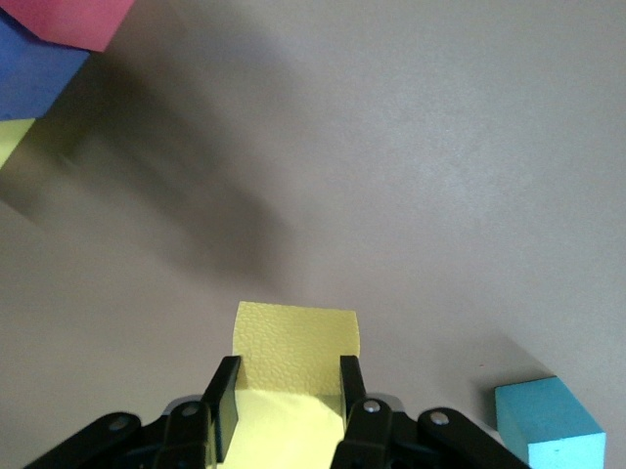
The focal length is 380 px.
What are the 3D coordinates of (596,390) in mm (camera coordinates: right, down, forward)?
(262, 144, 350)

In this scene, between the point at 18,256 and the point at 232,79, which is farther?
the point at 18,256

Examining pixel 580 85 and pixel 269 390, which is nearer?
pixel 269 390

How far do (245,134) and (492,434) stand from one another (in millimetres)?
363

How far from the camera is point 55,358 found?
0.34m

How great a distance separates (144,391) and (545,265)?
0.37 meters

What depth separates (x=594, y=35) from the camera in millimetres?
243

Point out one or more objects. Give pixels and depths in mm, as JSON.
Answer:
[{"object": "yellow block", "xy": [293, 381], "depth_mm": 151}]

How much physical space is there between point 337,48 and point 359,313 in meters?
0.20

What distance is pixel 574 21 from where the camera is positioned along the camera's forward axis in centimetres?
24.0

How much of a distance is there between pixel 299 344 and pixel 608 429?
38.2cm

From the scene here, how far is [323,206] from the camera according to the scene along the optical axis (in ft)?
0.94

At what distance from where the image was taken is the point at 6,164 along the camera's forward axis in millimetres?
274

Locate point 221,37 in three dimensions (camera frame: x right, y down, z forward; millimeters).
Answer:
(-61, -129, 244)

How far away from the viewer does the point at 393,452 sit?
104 millimetres

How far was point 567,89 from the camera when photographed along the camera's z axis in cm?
25.5

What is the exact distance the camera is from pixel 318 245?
296 mm

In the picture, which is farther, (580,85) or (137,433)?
(580,85)
